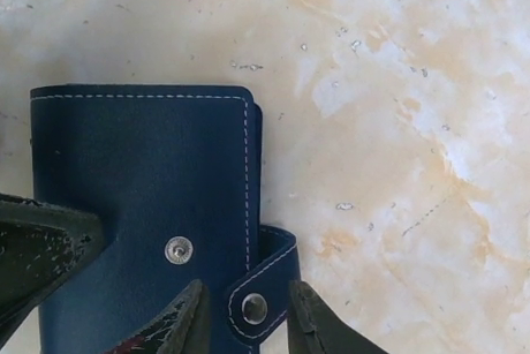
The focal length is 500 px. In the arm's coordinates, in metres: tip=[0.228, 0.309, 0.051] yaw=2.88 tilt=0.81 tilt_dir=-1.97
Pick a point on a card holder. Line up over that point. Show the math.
Card holder: at (145, 149)
Where the gripper would land: (245, 282)
Error right in the picture ≈ -0.031 m
Error up in the picture ≈ 0.041 m
Picture right, in the arm's axes = (cos(yaw), sin(yaw)) = (cos(2.88), sin(2.88)) = (-0.966, 0.259)
Picture up, in the arm's axes = (-sin(yaw), cos(yaw)) = (-0.259, -0.966)
Move = error right × picture right + error up × picture up = -0.031 × (-0.966, 0.259) + 0.041 × (-0.259, -0.966) = (0.019, -0.048) m
New position = tip + move = (0.228, 0.309) + (0.019, -0.048) = (0.247, 0.261) m
Length of the move = √(0.019² + (-0.048)²) = 0.052 m
Lined up already (within 0.02 m)? 0.052 ≥ 0.02, so no
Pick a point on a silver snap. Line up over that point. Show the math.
Silver snap: at (254, 303)
Where the gripper would land: (245, 282)
Error right in the picture ≈ 0.003 m
Error up in the picture ≈ -0.007 m
Picture right, in the arm's axes = (cos(yaw), sin(yaw)) = (cos(2.88), sin(2.88)) = (-0.966, 0.259)
Picture up, in the arm's axes = (-sin(yaw), cos(yaw)) = (-0.259, -0.966)
Move = error right × picture right + error up × picture up = 0.003 × (-0.966, 0.259) + (-0.007) × (-0.259, -0.966) = (-0.001, 0.008) m
New position = tip + move = (0.228, 0.309) + (-0.001, 0.008) = (0.227, 0.317) m
Length of the move = √((-0.001)² + 0.008²) = 0.008 m
Lined up already (within 0.02 m)? 0.008 < 0.02, so yes
